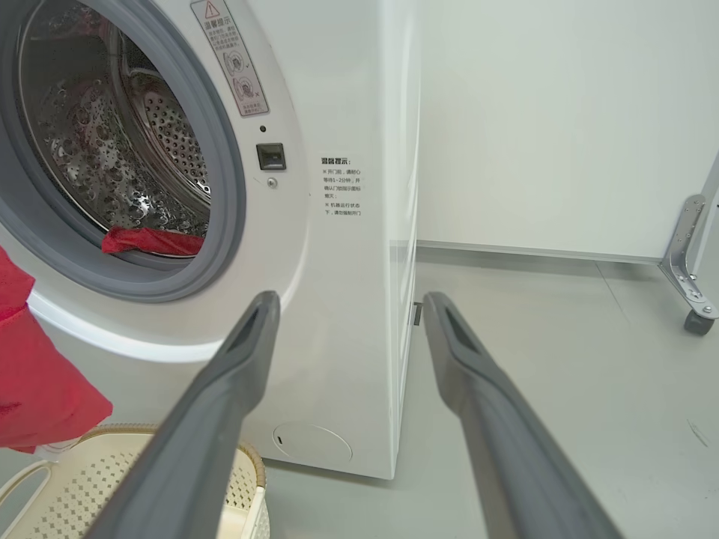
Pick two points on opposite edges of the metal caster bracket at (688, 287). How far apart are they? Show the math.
True size: about 23.7 cm
Edge pixels: (680, 214), (694, 332)
Apparent size = sqrt((694 - 680)^2 + (332 - 214)^2) = 119 px
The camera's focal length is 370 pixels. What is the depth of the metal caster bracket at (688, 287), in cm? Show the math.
Distance = focal length * true size / apparent size = 370 * 23.7 / 119 = 73.7 cm
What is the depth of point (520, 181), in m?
0.769
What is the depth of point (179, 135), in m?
0.658
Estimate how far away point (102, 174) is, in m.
0.575
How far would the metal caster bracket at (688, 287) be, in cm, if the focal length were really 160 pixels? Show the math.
Distance = focal length * true size / apparent size = 160 * 23.7 / 119 = 31.9 cm
